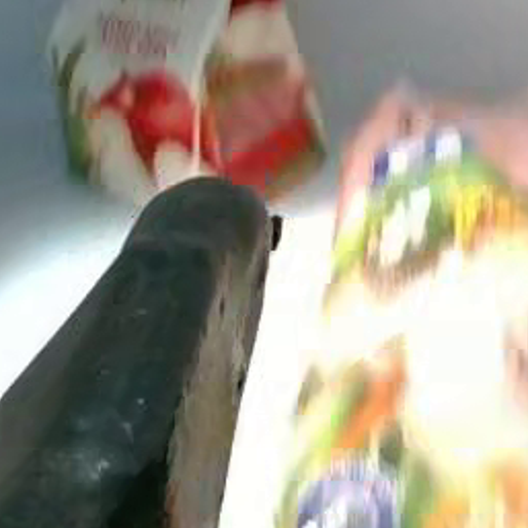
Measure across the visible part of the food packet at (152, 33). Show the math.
True size ~ 7.5 cm
Edge pixels: (50, 53), (284, 9)
Apparent size = sqrt((284 - 50)**2 + (53 - 9)**2) = 238 px
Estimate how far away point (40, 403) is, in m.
0.061
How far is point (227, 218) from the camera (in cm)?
8.5
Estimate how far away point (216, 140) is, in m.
0.238
